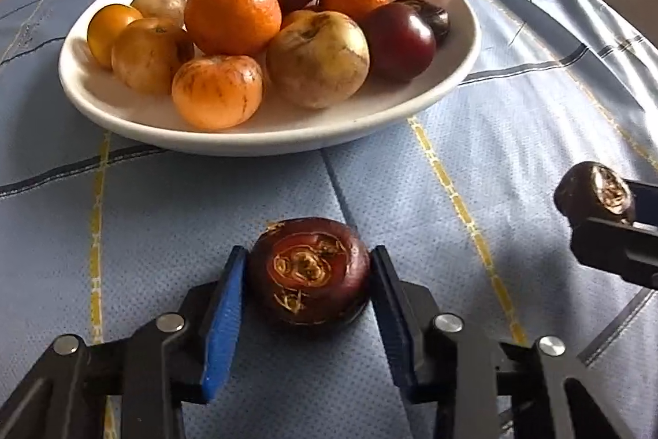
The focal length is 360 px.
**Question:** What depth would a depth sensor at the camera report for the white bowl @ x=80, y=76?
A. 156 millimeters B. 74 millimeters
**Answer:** A

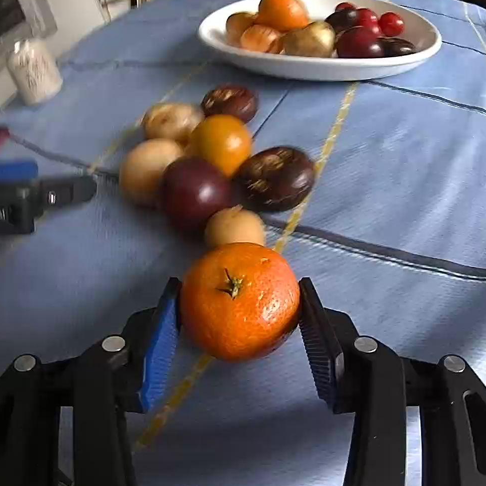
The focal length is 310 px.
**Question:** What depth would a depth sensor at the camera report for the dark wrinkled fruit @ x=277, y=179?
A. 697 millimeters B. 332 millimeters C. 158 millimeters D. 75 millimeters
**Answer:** C

